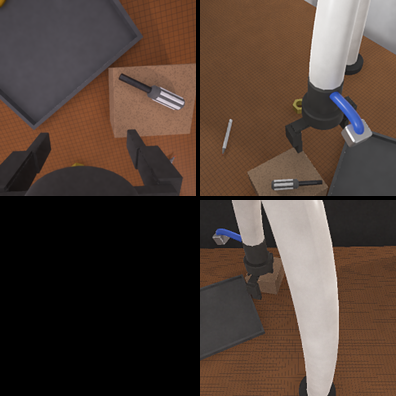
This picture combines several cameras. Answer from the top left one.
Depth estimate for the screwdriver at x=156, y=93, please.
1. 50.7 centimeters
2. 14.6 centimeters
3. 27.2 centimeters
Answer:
2
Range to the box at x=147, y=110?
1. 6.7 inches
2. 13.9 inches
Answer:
1
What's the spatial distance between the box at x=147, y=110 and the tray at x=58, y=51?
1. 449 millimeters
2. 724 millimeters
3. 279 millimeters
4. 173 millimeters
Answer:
4
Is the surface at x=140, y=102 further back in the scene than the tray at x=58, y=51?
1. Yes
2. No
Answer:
2
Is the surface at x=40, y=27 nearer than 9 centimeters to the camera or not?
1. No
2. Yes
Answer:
1
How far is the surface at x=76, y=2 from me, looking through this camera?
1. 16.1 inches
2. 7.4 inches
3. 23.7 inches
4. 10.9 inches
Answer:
2
